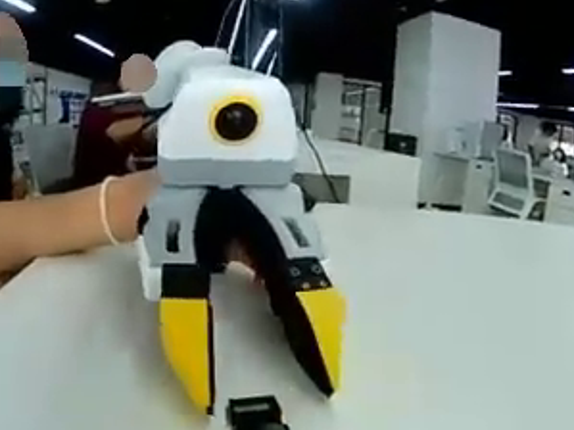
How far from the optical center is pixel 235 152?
0.21 meters

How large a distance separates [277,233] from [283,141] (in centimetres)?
5.1

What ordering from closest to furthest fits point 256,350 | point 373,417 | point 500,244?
point 373,417 → point 256,350 → point 500,244

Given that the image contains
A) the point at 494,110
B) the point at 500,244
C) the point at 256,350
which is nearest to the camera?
the point at 256,350

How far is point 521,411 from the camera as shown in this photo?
14.7 cm

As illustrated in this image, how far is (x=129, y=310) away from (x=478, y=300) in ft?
0.80

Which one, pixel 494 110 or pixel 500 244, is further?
pixel 494 110

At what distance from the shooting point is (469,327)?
229mm

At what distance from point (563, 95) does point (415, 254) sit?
583.6 centimetres

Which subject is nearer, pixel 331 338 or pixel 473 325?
pixel 331 338

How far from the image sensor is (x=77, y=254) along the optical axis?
12.61 inches

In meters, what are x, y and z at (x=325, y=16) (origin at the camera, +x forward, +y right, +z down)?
(5.292, 0.520, -2.875)

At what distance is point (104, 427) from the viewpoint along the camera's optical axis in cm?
12.9

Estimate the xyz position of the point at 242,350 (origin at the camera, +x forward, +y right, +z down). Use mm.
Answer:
(193, -22, 67)

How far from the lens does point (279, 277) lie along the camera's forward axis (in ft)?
0.64

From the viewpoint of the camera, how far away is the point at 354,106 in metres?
5.73

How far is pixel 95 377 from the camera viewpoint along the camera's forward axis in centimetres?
16.0

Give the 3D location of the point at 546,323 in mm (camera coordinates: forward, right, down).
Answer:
(239, 186, 70)

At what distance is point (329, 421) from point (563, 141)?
6.13 m

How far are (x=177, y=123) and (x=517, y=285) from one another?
301mm

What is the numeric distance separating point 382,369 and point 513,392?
6.9 cm

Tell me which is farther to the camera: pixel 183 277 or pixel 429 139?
pixel 429 139

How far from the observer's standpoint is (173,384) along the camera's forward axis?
161 millimetres
